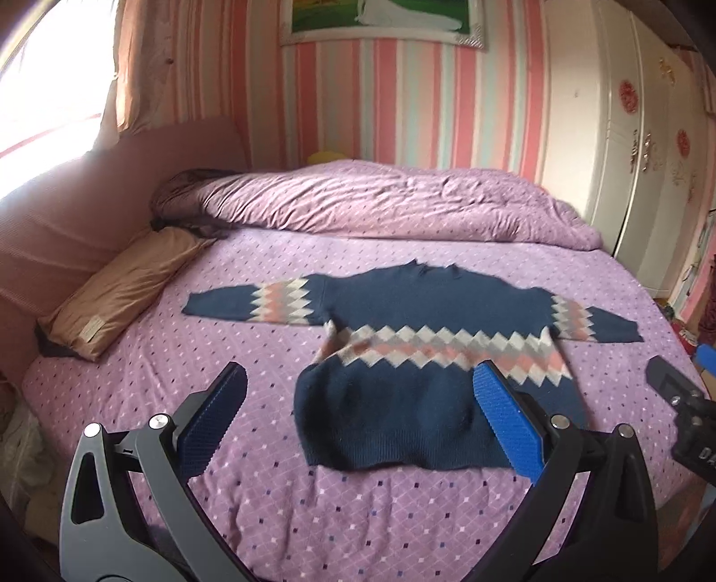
- line length the small navy sweater @ (421, 358) to the tan pillow @ (121, 291) (m): 0.834
- depth of the tan pillow @ (121, 291) (m): 0.599
- sensor-to-purple bedspread @ (251, 340) distance (m): 0.559
- larger camera distance pixel (443, 94) or the small navy sweater @ (421, 358): pixel (443, 94)
- pixel (367, 300) depth from viewpoint (m): 0.669
- pixel (570, 324) depth value (m): 0.563
- depth of pixel (404, 355) (m): 0.487
- camera-to-pixel (416, 501) distance (m): 0.294
